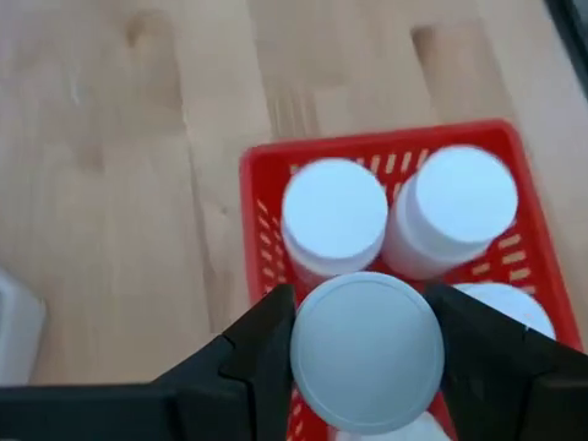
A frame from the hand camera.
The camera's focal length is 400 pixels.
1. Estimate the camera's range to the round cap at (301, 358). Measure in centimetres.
roughly 8.6 cm
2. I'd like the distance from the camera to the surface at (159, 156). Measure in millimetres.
roughly 224 mm
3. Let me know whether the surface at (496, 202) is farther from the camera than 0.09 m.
yes
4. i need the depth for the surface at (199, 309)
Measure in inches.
roughly 7.8 in
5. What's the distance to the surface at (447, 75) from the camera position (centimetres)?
roughly 23.2 cm
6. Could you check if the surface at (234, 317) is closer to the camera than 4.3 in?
no
